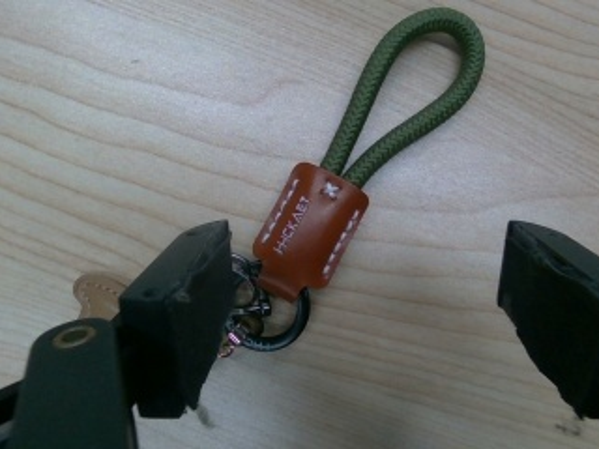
Work out how far the keychain @ <313, 240> is from the camera's viewpoint. In centimeters, please.
11.8

Of the surface at <64, 358> and the surface at <538, 189>, which one is farther from the camera?
surface at <538, 189>

what's the real distance the surface at <173, 137> to the keychain @ <313, 240>
In centimeters, please.
5.6

how far between the surface at <416, 270> and the surface at <231, 378>
In centimeters, please.
6.8

Depth estimate for the surface at <173, 137>, please. In centimeters, please.
13.2

Find the distance between the surface at <173, 425> and the camera. In centimeters, please.
13.1

From where this photo was taken, how far away is the surface at <231, 378>? In centimeters, please.
13.0

what's the real distance the surface at <64, 358> to the surface at <483, 216>
In centimeters, please.
11.7

